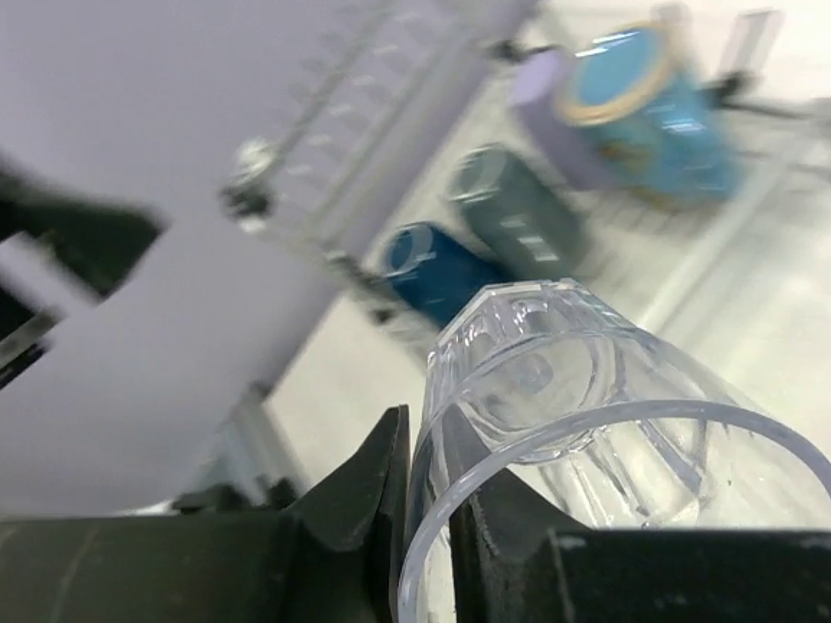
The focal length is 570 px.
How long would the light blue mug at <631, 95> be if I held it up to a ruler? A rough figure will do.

0.14 m

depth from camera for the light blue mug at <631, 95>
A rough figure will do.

0.35 m

